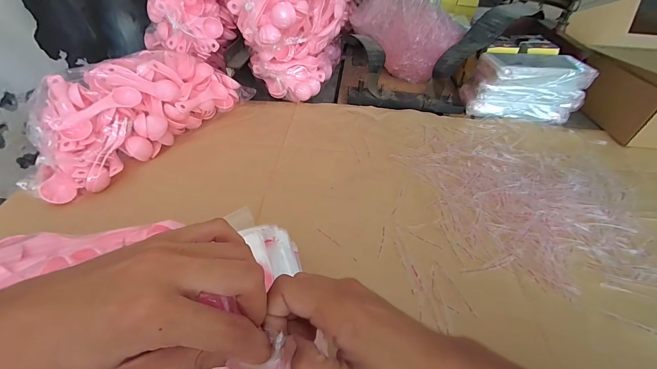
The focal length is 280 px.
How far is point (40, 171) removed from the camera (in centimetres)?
38.1

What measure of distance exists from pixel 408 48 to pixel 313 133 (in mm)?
287

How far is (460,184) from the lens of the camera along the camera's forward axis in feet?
1.36

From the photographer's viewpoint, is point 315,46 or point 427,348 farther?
point 315,46

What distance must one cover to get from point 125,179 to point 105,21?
98.2cm

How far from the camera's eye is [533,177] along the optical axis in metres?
0.42

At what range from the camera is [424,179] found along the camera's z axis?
422 mm

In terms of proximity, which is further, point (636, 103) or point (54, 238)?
point (636, 103)

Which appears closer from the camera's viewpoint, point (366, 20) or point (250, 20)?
point (250, 20)

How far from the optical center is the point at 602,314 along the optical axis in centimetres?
30.0

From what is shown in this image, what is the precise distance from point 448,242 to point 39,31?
3.974 ft

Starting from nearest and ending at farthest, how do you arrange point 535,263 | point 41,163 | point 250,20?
point 535,263 < point 41,163 < point 250,20

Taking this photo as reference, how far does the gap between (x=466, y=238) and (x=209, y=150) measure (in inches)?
15.68

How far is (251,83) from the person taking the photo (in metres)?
0.66

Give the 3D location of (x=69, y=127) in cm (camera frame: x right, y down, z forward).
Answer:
(-33.9, -7.4, 37.2)

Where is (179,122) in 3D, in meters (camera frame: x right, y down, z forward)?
(-0.246, -0.103, 0.470)

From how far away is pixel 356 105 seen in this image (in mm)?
590

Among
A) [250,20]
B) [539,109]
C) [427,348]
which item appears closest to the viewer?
[427,348]

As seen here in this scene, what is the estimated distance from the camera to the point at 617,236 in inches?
13.88

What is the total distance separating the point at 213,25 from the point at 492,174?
22.16 inches

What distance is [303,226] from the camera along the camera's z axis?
0.36 m

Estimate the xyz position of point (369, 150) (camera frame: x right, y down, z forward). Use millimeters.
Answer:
(70, -58, 479)

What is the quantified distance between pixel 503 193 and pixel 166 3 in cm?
63.4
